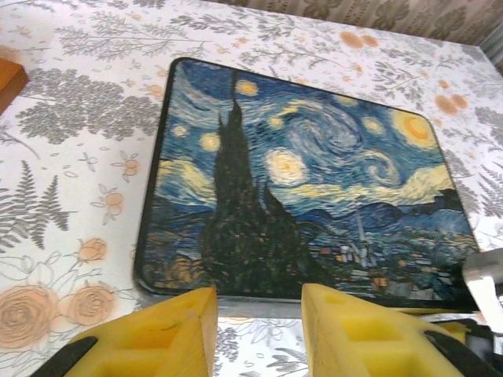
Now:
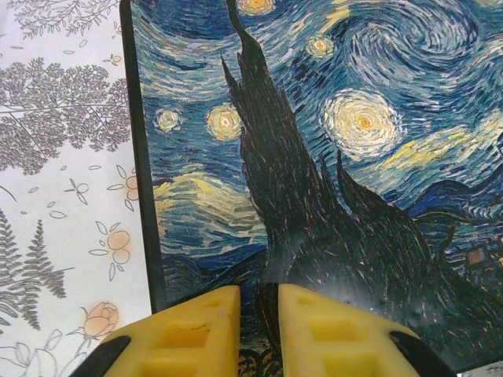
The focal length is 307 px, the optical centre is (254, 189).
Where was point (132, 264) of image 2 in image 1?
[122, 216]
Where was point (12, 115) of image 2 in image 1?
[45, 102]
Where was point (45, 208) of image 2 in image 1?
[61, 168]
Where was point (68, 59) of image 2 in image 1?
[96, 75]
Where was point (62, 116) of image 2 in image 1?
[84, 111]
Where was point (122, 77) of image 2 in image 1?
[135, 95]
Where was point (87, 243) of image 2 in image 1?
[90, 197]
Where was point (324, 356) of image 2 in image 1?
on the gripper
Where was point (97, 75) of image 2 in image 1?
[115, 90]
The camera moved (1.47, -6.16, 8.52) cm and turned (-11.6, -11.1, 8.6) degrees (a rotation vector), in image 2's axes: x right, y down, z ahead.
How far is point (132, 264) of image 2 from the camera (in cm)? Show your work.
Same point in image 1: (122, 216)
Lens distortion: small
With the camera's turn undone = (122, 216) rotated by (11.6, 11.1, -8.6) degrees = (189, 168)
Parallax in y = 168 - 264 = -96 px
Pixels from centre = 168 - 189 = -21 px
Depth = (focal length × move down - pixels from centre × move ahead) / parallax = (307 × (-6.16) - (-21) × 8.52) / (-96) = (-1891.12 - (-178.92)) / (-96) = -1712.2 / (-96) = 17.8 cm
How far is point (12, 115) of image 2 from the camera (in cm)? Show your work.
Same point in image 1: (45, 102)
Lens distortion: small
With the camera's turn undone = (45, 102) rotated by (11.6, 11.1, -8.6) degrees = (98, 72)
Parallax in x = 98 - 12 = 86 px
Pixels from centre = 98 - 254 = -156 px
Depth = (focal length × move right - pixels from centre × move ahead) / parallax = (307 × 1.47 - (-156) × 8.52) / 86 = (451.29 - (-1329.12)) / 86 = 1780.41 / 86 = 20.7 cm
